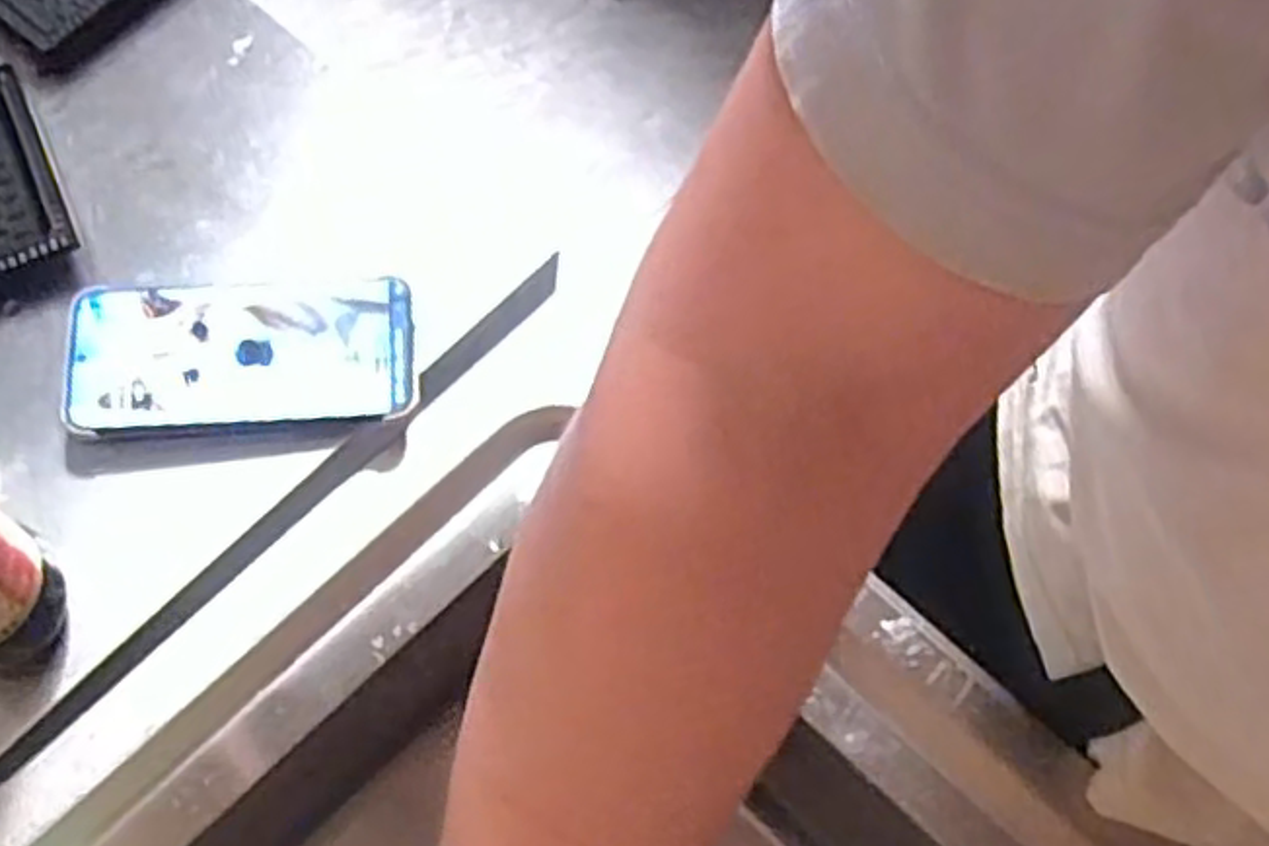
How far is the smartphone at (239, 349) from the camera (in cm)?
53.1
